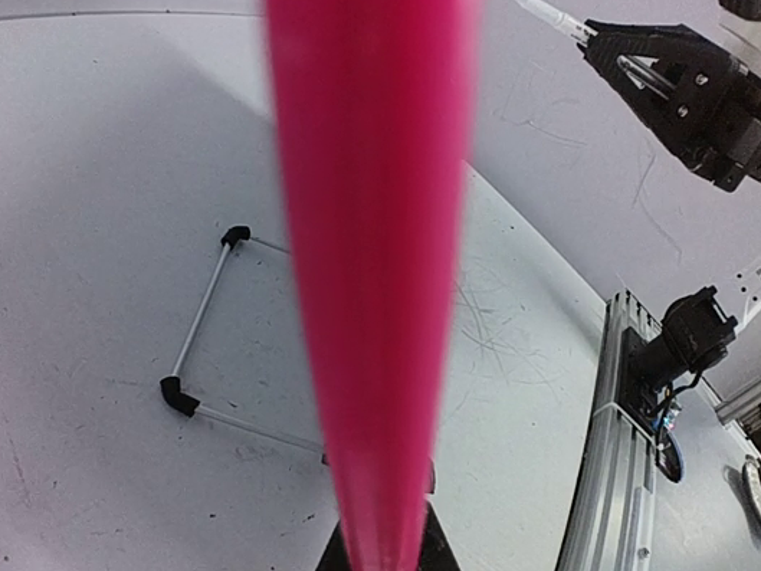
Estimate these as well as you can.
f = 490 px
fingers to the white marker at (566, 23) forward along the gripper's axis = 17.7cm
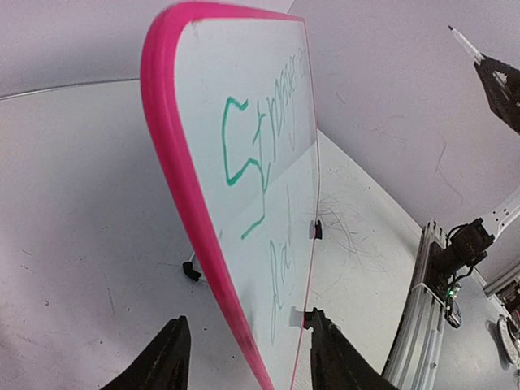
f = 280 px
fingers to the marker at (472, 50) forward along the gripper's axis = 17.7cm
